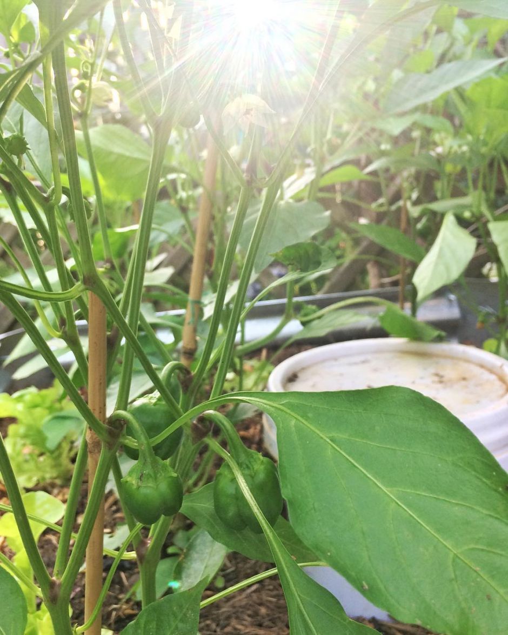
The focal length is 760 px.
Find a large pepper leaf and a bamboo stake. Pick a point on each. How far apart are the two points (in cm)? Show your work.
Large pepper leaf: at (244, 537), depth ≈ 50.4 cm
Bamboo stake: at (199, 256), depth ≈ 79.5 cm
Offset across the image ≈ 21.5 cm
Depth offset = 79.5 - 50.4 = 29.1 cm
Straight-line distance = sqrt(offset across the image^2 + depth offset^2) = sqrt(21.5^2 + 29.1^2) = 36.2 cm
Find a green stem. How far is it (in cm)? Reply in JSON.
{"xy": [142, 251], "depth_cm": 46.4}
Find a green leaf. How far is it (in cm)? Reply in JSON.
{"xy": [301, 587], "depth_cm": 43.0}
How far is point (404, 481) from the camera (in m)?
0.404
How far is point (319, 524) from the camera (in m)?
0.401
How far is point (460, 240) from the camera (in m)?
0.862
